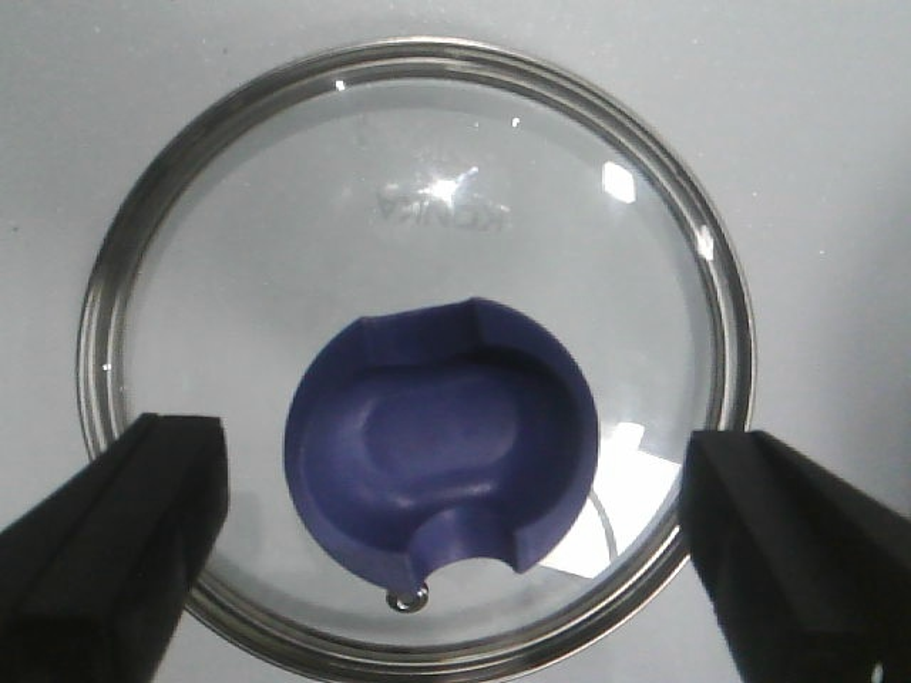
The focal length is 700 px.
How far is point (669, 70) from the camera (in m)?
0.182
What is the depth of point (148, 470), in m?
0.090
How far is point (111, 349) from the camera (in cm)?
18.0
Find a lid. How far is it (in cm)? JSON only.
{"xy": [377, 178], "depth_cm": 18.1}
